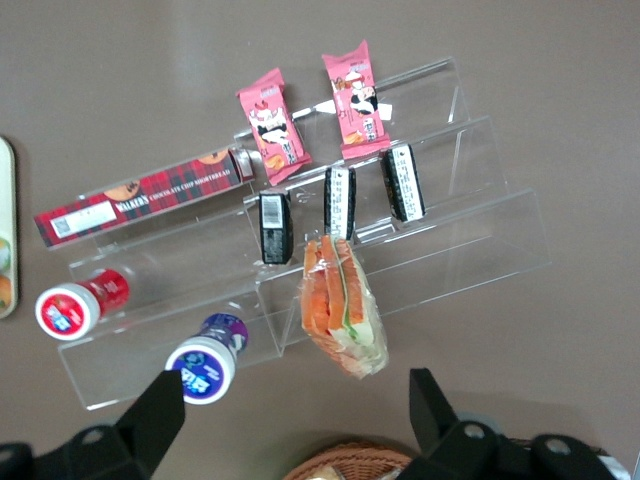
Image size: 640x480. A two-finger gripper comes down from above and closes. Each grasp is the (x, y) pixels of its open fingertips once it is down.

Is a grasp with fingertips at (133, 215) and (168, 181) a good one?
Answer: No

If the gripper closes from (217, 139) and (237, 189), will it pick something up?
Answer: No

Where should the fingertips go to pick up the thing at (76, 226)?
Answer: [[138, 173], [158, 225]]

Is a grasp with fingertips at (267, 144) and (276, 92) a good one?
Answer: No

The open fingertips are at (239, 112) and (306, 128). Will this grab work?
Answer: Yes

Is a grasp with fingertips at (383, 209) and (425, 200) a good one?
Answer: Yes

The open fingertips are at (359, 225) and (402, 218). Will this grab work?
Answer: No

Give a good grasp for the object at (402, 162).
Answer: [[376, 188], [423, 177]]

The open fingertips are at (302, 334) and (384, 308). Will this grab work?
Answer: Yes

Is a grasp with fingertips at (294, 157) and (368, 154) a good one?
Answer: No

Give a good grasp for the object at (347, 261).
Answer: [[285, 323], [392, 291]]

